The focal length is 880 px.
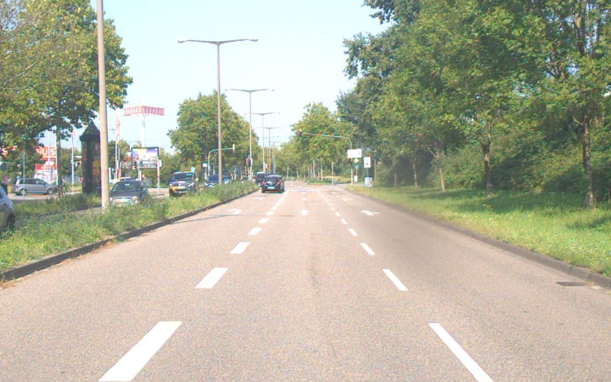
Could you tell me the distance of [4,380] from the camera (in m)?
6.92

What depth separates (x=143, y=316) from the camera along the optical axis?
10238 mm

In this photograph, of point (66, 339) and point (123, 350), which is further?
point (66, 339)

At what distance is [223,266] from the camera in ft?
53.4

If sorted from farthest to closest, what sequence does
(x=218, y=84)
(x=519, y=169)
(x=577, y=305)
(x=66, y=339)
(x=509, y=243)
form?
(x=218, y=84), (x=519, y=169), (x=509, y=243), (x=577, y=305), (x=66, y=339)

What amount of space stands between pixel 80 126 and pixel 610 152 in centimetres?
3301

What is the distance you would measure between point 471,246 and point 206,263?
7.30m

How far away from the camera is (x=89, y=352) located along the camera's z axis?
805 centimetres

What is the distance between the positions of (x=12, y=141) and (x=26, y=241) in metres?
36.1

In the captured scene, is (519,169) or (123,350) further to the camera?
(519,169)

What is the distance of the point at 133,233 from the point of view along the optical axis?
23274mm

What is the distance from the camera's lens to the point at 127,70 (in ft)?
174

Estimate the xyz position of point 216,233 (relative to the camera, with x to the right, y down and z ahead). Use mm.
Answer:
(-2495, 1154, 24860)

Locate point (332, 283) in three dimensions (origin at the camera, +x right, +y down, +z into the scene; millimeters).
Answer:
(419, 1366, 13733)

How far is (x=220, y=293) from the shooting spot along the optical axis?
12328 millimetres

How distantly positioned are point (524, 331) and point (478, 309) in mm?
1668

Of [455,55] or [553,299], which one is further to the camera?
[455,55]

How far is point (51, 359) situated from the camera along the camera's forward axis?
25.3 ft

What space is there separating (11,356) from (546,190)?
35813mm

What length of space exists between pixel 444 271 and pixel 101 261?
6413 mm

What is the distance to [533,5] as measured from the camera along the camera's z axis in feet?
91.3

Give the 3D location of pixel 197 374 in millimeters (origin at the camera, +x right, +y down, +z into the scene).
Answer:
(-882, 1423, 7224)

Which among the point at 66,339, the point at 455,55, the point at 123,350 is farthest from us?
the point at 455,55
